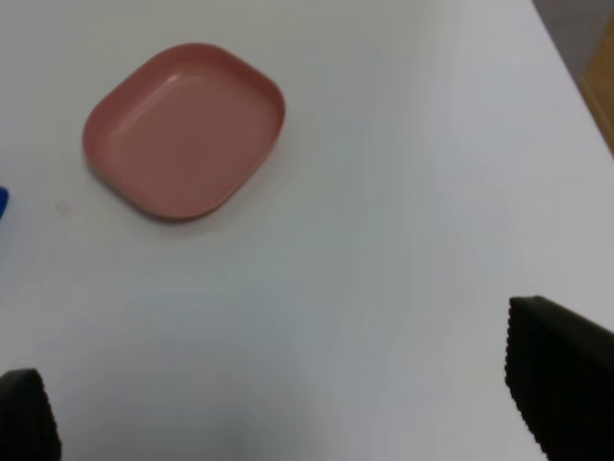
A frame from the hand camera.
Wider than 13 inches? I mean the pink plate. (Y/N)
N
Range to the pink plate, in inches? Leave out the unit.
17.8
